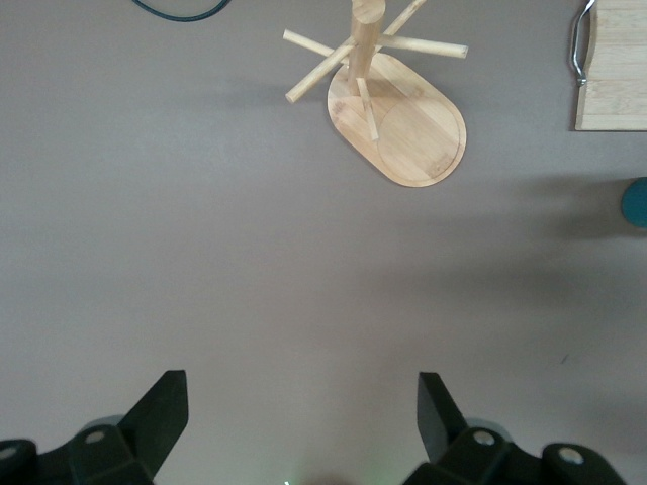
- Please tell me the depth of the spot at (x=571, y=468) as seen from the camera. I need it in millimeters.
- Approximately 91 millimetres
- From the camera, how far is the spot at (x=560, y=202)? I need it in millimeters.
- Approximately 587 millimetres
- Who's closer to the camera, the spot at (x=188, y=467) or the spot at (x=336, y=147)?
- The spot at (x=336, y=147)
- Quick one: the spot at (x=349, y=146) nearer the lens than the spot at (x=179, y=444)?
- Yes
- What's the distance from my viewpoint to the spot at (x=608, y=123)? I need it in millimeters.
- Approximately 550 millimetres
